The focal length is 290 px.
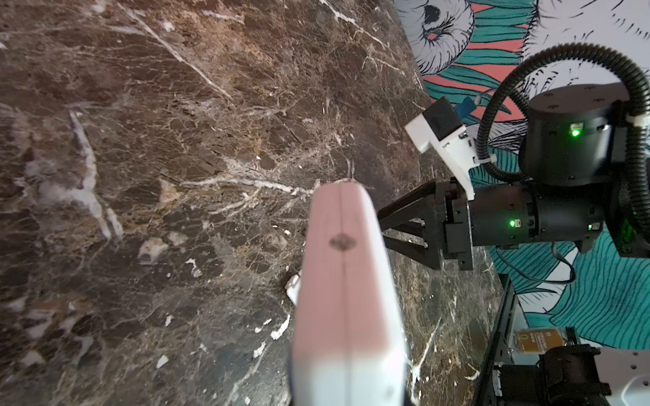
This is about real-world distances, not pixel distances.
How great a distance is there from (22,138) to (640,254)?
0.41 m

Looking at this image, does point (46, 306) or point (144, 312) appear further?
point (144, 312)

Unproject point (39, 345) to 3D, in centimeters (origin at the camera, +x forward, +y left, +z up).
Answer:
(14.0, 12.7, -6.1)

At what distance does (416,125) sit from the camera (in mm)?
259

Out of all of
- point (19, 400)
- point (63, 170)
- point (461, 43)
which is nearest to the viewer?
point (19, 400)

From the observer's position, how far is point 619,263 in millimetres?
537

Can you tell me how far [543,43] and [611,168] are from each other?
0.49 metres

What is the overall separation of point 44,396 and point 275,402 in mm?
122

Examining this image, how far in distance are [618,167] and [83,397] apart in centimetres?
35.4

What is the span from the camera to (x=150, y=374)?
0.16 metres

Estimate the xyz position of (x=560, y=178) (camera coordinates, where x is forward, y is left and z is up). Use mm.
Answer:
(213, -186, 18)

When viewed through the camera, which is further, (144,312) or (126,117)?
(126,117)

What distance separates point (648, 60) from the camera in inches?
17.95

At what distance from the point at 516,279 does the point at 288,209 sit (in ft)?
2.20

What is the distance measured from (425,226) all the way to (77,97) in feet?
0.86

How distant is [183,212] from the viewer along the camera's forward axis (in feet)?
0.65

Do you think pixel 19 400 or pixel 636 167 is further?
pixel 636 167

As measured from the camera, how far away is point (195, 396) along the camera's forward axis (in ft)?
0.57

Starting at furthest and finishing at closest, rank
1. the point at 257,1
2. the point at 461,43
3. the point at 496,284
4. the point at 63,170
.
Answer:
the point at 461,43 > the point at 496,284 > the point at 257,1 > the point at 63,170

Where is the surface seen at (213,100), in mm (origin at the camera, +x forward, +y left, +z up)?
(241, 88, 76)

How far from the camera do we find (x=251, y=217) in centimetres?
23.3

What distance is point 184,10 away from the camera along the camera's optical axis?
0.25 m

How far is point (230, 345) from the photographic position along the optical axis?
0.636 feet
